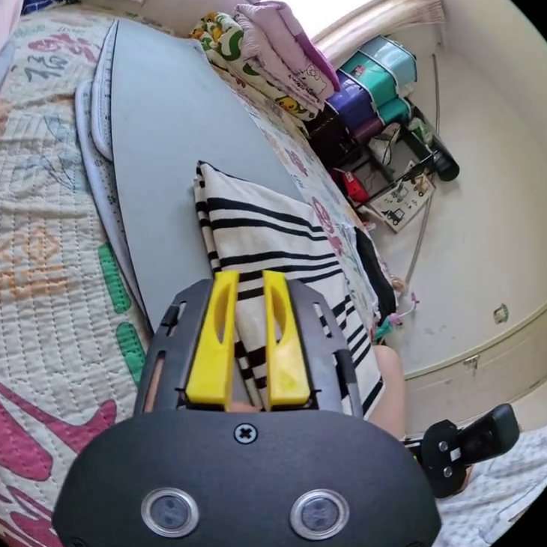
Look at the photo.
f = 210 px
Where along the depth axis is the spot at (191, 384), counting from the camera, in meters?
Around 0.062 meters.
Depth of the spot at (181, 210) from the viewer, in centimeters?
Close to 25.4 centimeters.
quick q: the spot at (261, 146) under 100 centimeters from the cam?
Yes.
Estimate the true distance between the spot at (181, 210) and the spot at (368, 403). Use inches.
They're about 17.2 inches apart.
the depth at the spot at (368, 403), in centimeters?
Estimated at 31.8 centimeters.
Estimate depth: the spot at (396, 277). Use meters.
Roughly 2.460 meters from the viewpoint.
